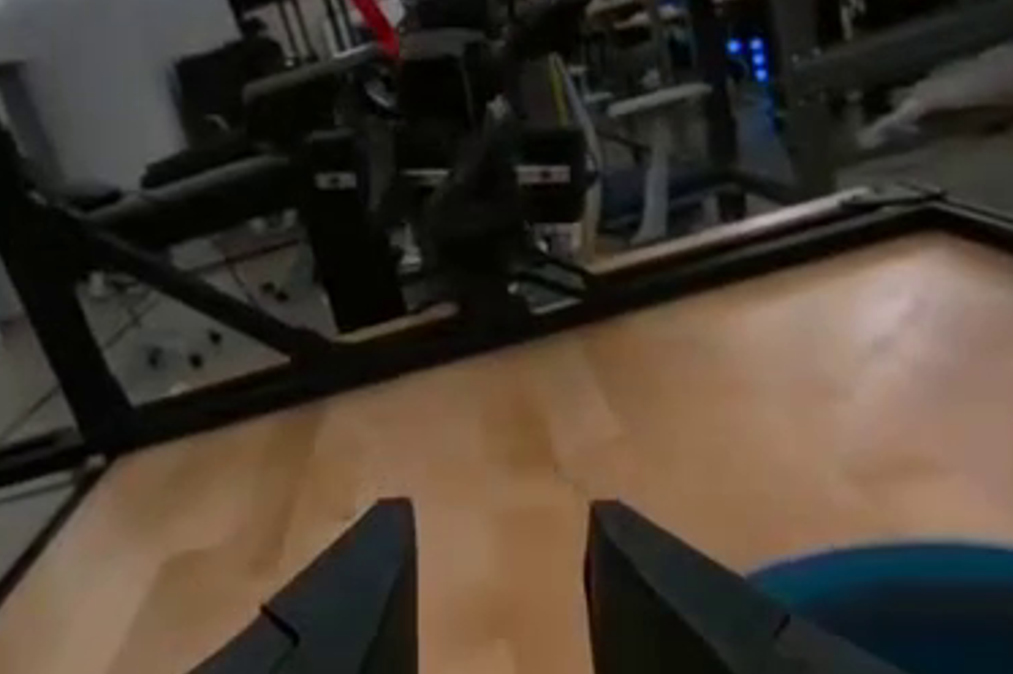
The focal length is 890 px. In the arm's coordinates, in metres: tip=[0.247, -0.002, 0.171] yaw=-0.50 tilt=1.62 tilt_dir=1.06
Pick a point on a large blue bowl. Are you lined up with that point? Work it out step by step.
Large blue bowl: pixel (1006, 621)
Where the gripper would land if lowered vertically: below the picture
Gap right in the picture ≈ 0.123 m
Gap up in the picture ≈ 0.112 m
Picture right, in the arm's axes = (cos(yaw), sin(yaw)) = (cos(-0.50), sin(-0.50)) = (0.878, -0.479)
Picture up, in the arm's axes = (-sin(yaw), cos(yaw)) = (0.479, 0.878)
Move = gap right × picture right + gap up × picture up = 0.123 × (0.878, -0.479) + 0.112 × (0.479, 0.878) = (0.162, 0.039) m
New position = tip + move = (0.247, -0.002) + (0.162, 0.039) = (0.409, 0.037) m
Distance to move = √(0.162² + 0.039²) = 0.167 m
Lined up (within 0.02 m)? 0.167 ≥ 0.02, so no
